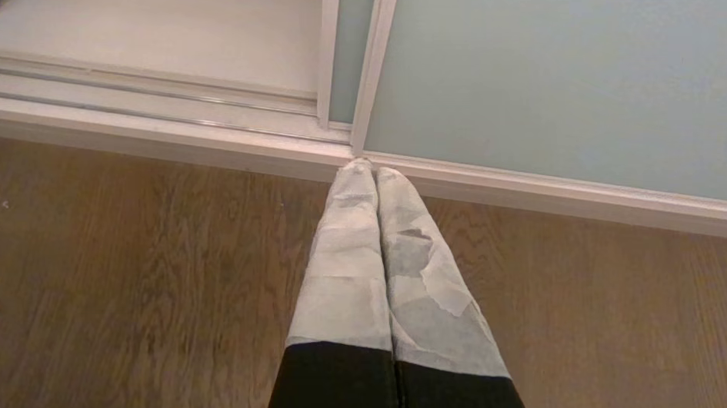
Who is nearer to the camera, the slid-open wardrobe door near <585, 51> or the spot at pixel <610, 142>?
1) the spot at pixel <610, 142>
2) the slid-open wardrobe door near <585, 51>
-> 2) the slid-open wardrobe door near <585, 51>
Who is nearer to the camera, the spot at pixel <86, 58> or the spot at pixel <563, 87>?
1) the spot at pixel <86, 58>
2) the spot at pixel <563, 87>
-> 2) the spot at pixel <563, 87>
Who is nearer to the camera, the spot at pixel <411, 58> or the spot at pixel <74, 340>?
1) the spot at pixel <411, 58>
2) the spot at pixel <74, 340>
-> 1) the spot at pixel <411, 58>
